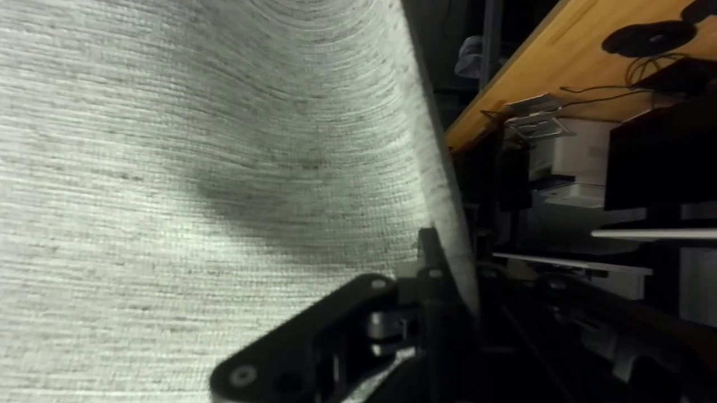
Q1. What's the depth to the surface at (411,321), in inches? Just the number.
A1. 4.8

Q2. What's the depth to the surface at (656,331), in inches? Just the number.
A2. 3.9

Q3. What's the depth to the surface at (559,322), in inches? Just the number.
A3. 3.8

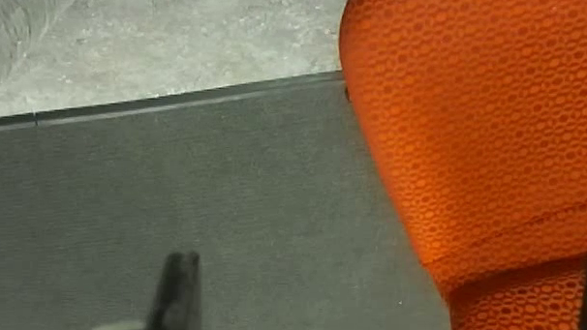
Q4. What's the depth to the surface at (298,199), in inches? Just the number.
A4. 67.6

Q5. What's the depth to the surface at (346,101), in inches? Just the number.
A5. 62.6

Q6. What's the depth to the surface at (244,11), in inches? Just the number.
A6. 59.1

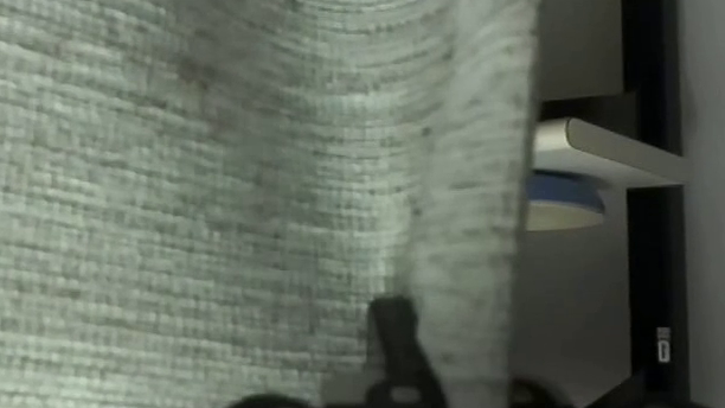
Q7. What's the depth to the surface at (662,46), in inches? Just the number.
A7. 43.7

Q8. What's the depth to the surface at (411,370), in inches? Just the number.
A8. 5.4

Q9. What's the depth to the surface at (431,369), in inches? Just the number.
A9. 5.5

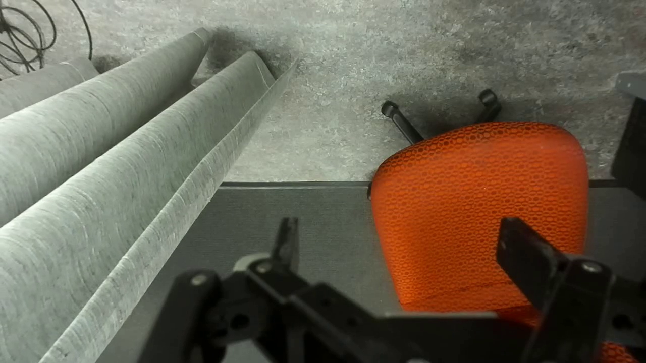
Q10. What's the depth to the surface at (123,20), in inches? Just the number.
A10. 52.3

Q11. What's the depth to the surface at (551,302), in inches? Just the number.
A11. 3.6

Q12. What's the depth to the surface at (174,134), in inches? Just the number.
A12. 25.2

